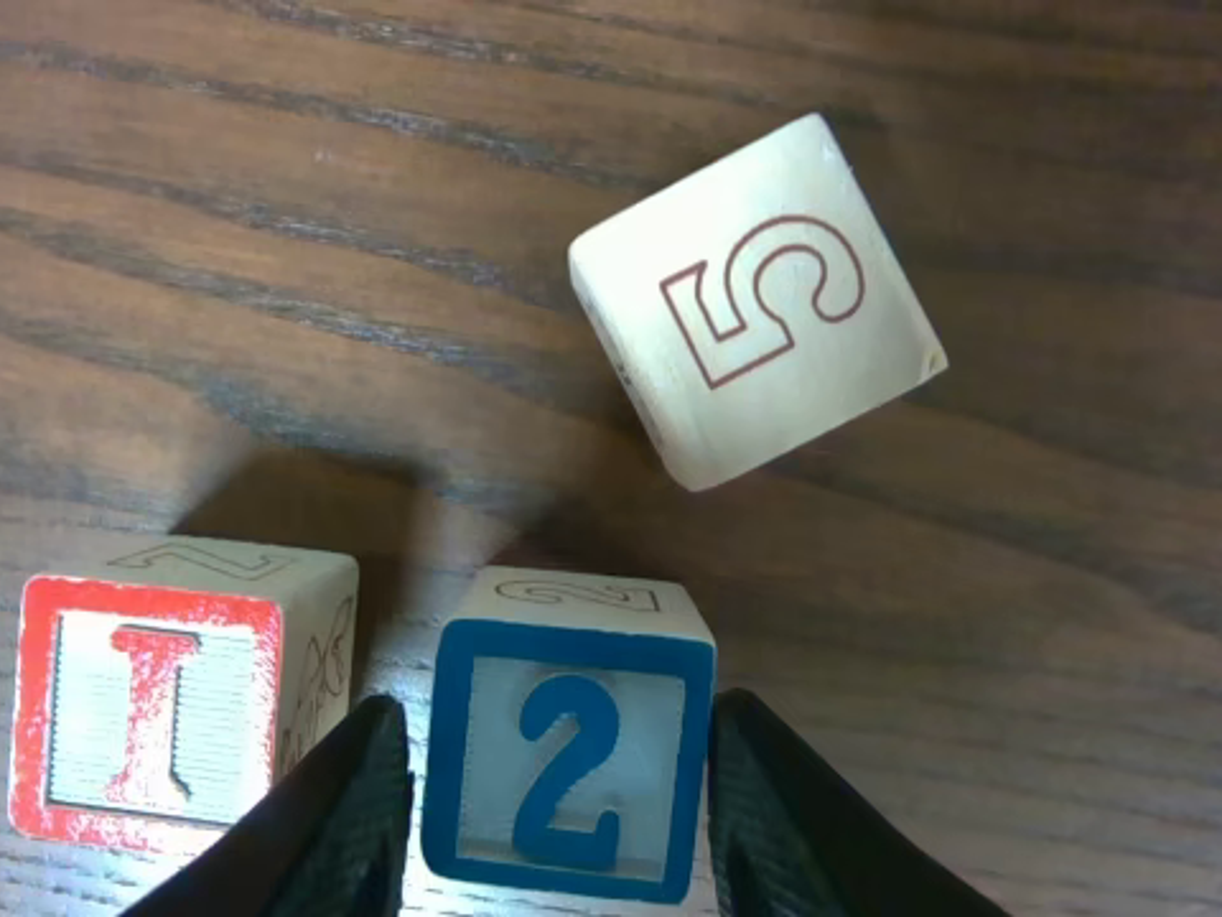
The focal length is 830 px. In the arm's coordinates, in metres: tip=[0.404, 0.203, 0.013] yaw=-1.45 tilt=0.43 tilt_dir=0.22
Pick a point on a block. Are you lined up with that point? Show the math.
Block: at (739, 278)
Going straight down, the gripper lands at: (545, 757)
Error right in the image ≈ 0.021 m
Error up in the image ≈ 0.053 m
Image right, in the arm's axes = (cos(yaw), sin(yaw)) = (cos(-1.45), sin(-1.45)) = (0.121, -0.993)
Image up, in the arm's axes = (-sin(yaw), cos(yaw)) = (0.993, 0.121)
Move = error right × image right + error up × image up = 0.021 × (0.121, -0.993) + 0.053 × (0.993, 0.121) = (0.055, -0.014) m
Target = tip + move = (0.404, 0.203) + (0.055, -0.014) = (0.459, 0.189) m
Distance to move = √(0.055² + (-0.014)²) = 0.057 m
Lined up (within 0.02 m)? 0.057 ≥ 0.02, so no
